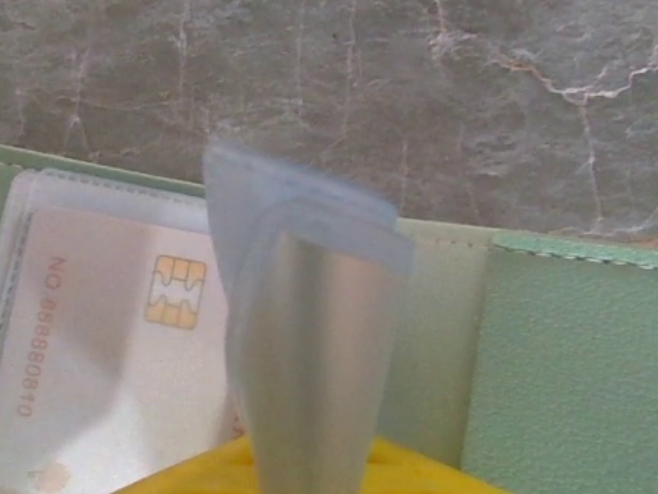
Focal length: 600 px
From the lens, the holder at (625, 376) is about 10 cm away.
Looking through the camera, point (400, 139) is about 11 cm away.
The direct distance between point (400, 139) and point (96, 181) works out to 6 cm.
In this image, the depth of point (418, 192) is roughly 11 cm.
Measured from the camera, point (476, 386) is 10 cm away.
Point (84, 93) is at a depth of 12 cm.
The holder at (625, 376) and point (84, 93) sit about 11 cm from each other.
